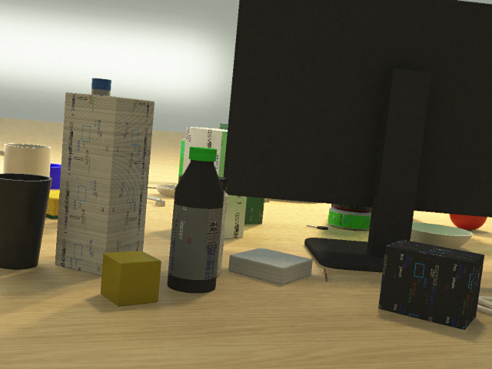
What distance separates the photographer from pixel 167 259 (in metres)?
0.80

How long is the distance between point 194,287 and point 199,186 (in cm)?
10.9

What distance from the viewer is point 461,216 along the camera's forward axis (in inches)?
50.32

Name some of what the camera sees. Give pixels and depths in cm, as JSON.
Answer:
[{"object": "cup", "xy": [22, 218], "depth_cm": 67.6}, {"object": "box", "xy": [431, 283], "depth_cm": 63.7}]

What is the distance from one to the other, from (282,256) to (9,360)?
0.40 m

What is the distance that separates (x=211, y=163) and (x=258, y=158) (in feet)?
0.76

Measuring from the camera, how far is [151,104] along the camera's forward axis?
729 mm

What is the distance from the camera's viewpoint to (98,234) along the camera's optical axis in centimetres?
69.0

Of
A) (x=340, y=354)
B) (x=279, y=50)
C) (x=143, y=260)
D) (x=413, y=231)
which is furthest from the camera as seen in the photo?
(x=413, y=231)

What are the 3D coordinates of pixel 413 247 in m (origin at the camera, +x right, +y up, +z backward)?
(0.183, -0.068, -0.668)

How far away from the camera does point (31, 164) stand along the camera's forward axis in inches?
46.22

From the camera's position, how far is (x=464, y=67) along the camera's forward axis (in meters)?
0.90

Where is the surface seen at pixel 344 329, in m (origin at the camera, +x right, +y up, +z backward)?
(0.095, -0.139, -0.590)

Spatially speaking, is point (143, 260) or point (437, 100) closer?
point (143, 260)

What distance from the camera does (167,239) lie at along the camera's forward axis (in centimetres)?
92.3

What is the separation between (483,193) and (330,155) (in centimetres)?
24.1

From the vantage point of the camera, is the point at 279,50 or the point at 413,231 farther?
the point at 413,231

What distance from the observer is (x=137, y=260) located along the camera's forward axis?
23.81 inches
